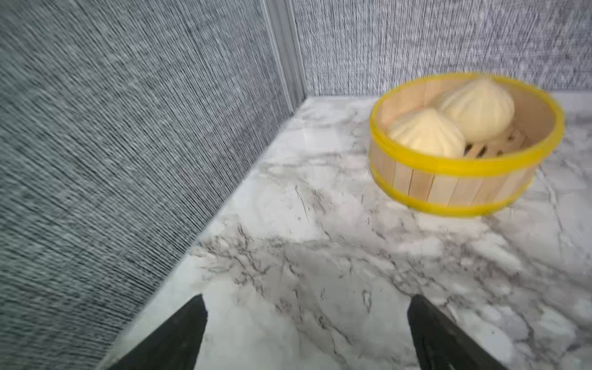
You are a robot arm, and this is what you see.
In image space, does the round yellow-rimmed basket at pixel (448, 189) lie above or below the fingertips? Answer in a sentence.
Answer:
In the frame, the round yellow-rimmed basket at pixel (448, 189) is above the fingertips.
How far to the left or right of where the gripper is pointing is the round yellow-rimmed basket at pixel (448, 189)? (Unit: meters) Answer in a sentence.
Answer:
To line the gripper up with the round yellow-rimmed basket at pixel (448, 189), it needs to move 0.126 m to the right.
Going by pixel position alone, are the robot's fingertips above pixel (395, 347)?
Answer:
Yes.
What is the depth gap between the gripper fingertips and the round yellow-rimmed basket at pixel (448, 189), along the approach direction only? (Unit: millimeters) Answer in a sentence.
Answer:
Moving straight along its axis, the tool tip reaches the level of the round yellow-rimmed basket at pixel (448, 189) after 96 mm.
